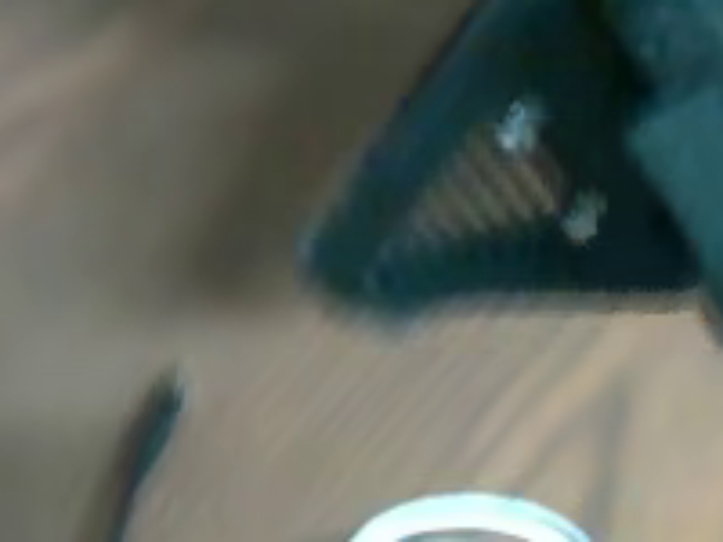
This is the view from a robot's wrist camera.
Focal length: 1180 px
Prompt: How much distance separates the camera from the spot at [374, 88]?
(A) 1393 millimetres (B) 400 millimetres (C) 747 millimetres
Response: (B) 400 millimetres

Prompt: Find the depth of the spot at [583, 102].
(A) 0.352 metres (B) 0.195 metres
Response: (B) 0.195 metres

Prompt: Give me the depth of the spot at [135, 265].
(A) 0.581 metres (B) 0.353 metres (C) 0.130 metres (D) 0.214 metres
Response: (B) 0.353 metres

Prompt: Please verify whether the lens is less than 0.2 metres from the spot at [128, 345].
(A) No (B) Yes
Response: (A) No

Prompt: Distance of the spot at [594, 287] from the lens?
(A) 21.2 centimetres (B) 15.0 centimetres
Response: (A) 21.2 centimetres

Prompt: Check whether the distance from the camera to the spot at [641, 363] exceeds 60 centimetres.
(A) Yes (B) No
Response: (B) No

